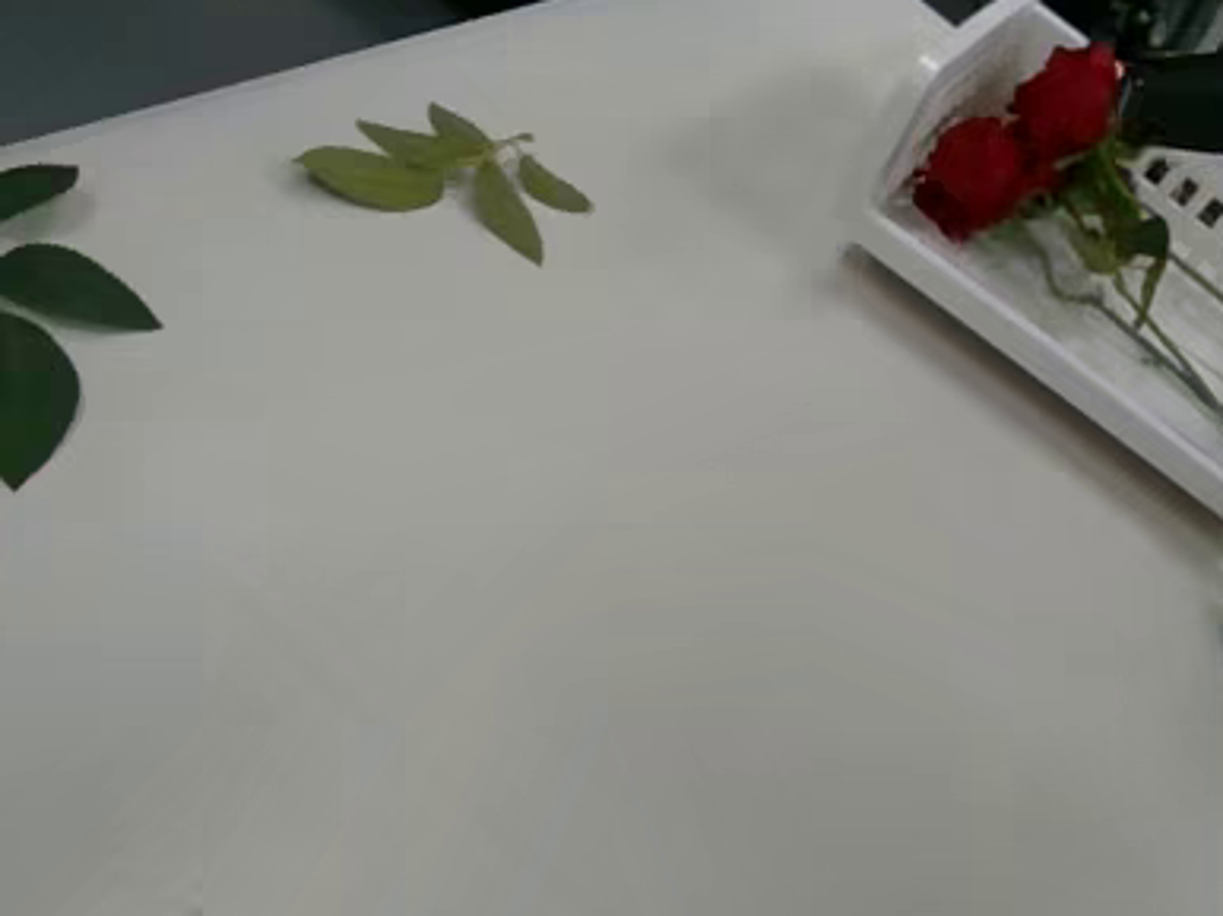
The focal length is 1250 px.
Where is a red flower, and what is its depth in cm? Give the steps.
Pixel: (967, 182)
Edges: (938, 224), (1022, 133)
Size in pixels = √((1022 - 938)² + (224 - 133)²) = 124 px
Actual size ≈ 7.7 cm
Distance from the camera = focal length × actual size / size in pixels = 1250 × 7.7 / 124 = 77.6 cm
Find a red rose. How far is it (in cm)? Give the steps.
Pixel: (1075, 103)
Edges: (1031, 144), (1114, 61)
Size in pixels = √((1114 - 1031)² + (144 - 61)²) = 117 px
Actual size ≈ 7.4 cm
Distance from the camera = focal length × actual size / size in pixels = 1250 × 7.4 / 117 = 79.1 cm
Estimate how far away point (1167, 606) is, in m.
0.685
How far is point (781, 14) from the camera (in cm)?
94.5
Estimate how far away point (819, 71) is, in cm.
90.9
